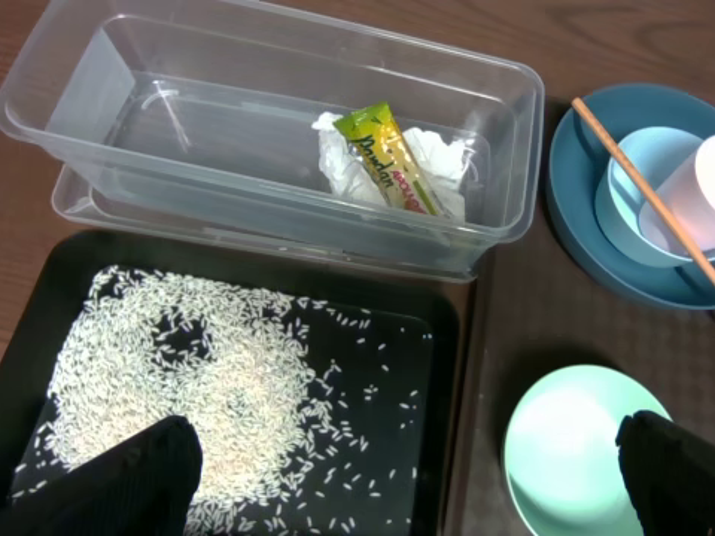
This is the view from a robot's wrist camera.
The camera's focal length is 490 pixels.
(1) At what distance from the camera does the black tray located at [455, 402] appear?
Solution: 33.2 centimeters.
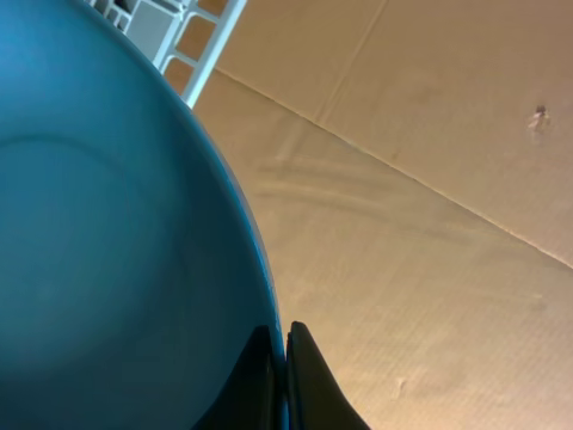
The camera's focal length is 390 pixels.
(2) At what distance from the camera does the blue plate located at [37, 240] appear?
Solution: 12.8 centimeters.
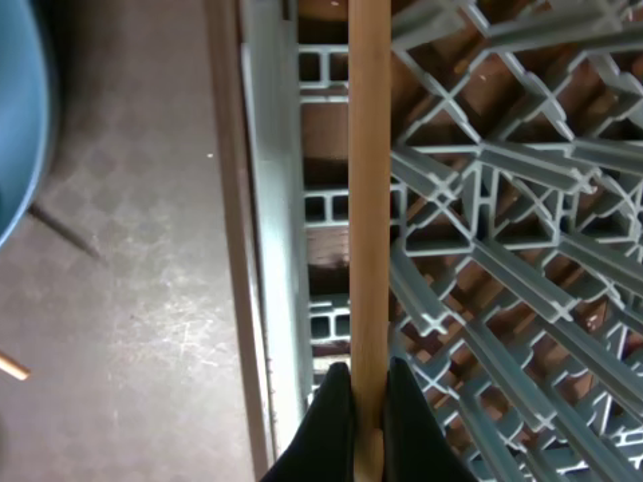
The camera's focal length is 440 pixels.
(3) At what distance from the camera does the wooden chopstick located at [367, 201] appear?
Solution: 7.4 centimeters.
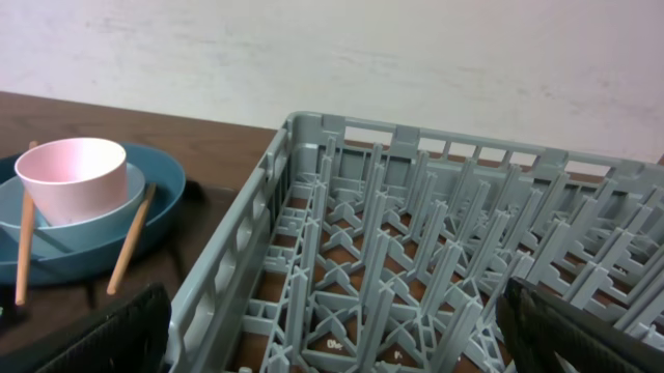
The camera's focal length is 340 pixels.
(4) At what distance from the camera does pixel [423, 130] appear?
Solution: 41.9 centimeters.
